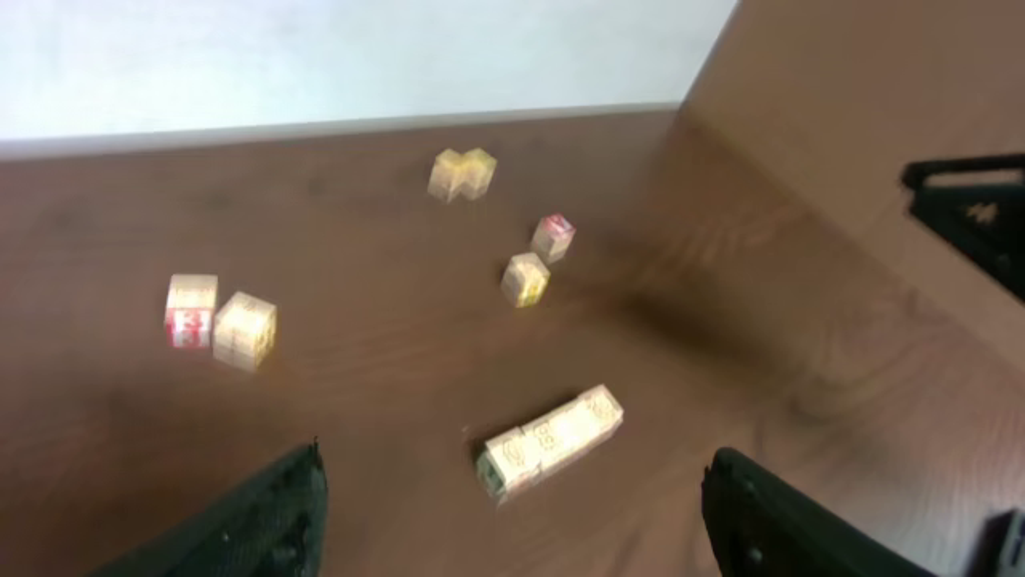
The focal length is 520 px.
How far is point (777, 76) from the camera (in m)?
0.891
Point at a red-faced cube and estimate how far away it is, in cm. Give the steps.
Position in the image: (194, 287)
Opposite edges: (187, 346), (193, 274)
Size in pixels = √((193 - 187)² + (346 - 274)²) = 72 px
Actual size ≈ 5.2 cm
Depth = focal length × actual size / size in pixels = 520 × 5.2 / 72 = 37.6 cm
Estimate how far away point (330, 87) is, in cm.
57.1
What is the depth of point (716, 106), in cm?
98.5
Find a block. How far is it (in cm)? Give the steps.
Position in the image: (247, 318)
Opposite edges: (231, 364), (256, 298)
Size in pixels = √((256 - 231)² + (364 - 298)²) = 71 px
Actual size ≈ 5.1 cm
Depth = focal length × actual size / size in pixels = 520 × 5.1 / 71 = 37.4 cm
